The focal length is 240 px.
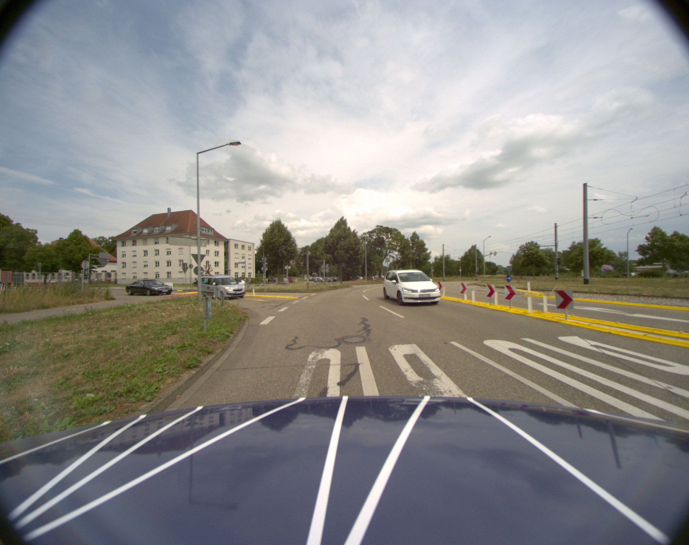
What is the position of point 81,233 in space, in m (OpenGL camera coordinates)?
(-51.20, 8.12, -46.84)

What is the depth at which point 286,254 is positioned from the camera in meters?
43.7

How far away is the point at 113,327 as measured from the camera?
814cm

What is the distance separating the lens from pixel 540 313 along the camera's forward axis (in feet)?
25.5

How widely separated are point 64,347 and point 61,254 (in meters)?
59.7

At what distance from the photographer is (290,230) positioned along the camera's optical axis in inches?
1708

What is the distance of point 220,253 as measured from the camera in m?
63.3

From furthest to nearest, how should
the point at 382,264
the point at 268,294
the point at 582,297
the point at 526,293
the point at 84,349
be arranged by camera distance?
the point at 382,264 → the point at 268,294 → the point at 526,293 → the point at 582,297 → the point at 84,349

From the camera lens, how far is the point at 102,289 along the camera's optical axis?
16916 millimetres

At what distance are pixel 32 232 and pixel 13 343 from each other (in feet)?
256

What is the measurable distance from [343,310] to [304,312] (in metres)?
1.79

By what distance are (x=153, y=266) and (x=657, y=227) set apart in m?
108

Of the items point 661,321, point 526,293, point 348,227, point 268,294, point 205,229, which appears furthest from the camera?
point 205,229

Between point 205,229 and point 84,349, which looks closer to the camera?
point 84,349

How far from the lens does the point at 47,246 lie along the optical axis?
49318 millimetres

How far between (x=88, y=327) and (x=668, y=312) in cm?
1857

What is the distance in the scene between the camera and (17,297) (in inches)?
485

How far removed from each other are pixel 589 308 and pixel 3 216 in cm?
10013

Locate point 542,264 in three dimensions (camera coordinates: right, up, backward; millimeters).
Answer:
(47631, 2681, -58611)

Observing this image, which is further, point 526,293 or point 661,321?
point 526,293

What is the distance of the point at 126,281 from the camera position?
6068 centimetres

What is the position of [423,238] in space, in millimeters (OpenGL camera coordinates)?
(17195, 8091, -53890)

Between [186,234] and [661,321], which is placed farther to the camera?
[186,234]
